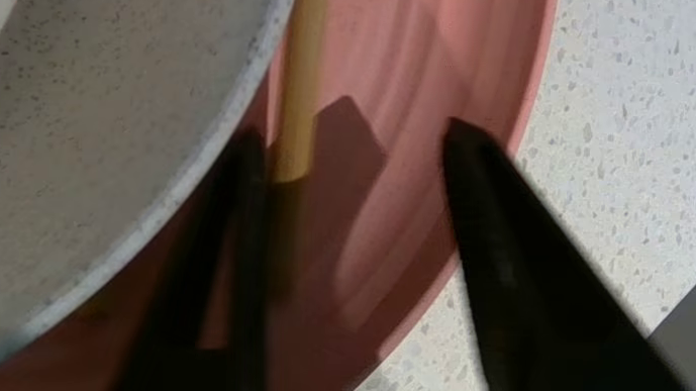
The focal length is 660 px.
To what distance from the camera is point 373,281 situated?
12.8cm

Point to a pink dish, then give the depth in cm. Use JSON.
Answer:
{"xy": [442, 10], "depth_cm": 14.1}

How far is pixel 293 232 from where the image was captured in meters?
0.127

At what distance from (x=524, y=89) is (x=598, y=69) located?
0.238 feet

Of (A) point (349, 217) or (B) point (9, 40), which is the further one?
(A) point (349, 217)

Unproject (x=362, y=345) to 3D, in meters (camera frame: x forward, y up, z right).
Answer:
(0.120, -0.027, 0.002)

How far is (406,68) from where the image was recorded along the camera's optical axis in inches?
5.54

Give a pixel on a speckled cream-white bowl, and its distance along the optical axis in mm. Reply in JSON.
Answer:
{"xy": [0, 112], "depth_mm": 94}

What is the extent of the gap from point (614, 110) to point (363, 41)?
0.325ft

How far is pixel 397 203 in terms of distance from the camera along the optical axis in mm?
135

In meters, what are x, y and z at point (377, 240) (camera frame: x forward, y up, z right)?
(0.132, -0.009, 0.005)

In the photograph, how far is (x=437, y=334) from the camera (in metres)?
0.167

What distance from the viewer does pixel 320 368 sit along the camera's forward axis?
11.8 centimetres

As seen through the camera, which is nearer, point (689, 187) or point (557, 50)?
point (557, 50)

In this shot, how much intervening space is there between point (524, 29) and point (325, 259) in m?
0.061

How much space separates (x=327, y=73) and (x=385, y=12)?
19mm

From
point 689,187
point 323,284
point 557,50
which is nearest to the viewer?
point 323,284

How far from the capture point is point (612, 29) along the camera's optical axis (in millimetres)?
195

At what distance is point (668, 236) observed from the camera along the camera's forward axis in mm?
228
